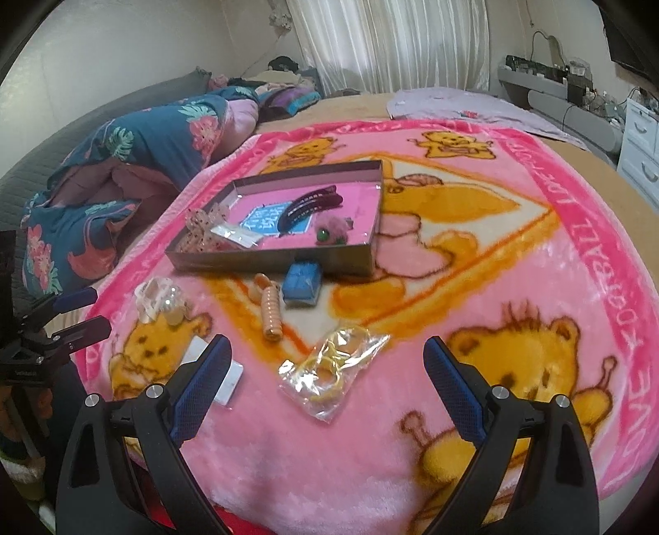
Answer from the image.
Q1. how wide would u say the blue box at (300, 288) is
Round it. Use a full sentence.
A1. The physical width of the blue box at (300, 288) comes out to 4 centimeters.

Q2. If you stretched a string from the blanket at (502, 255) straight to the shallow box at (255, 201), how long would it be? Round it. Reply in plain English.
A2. Straight-line distance, the blanket at (502, 255) to the shallow box at (255, 201): 41 centimeters.

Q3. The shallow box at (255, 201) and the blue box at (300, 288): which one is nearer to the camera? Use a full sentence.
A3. Comparing the shallow box at (255, 201) and the blue box at (300, 288), the smaller distance from the camera belongs to the blue box.

